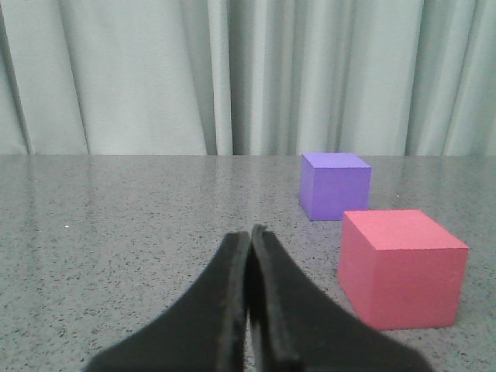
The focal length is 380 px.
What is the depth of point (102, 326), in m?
0.247
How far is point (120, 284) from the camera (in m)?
0.291
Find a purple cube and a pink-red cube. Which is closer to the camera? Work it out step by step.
Purple cube: at (335, 185), depth ≈ 39.7 cm
Pink-red cube: at (403, 267), depth ≈ 23.6 cm
Comparison: 23.6 < 39.7
Answer: pink-red cube
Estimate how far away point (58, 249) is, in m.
0.342
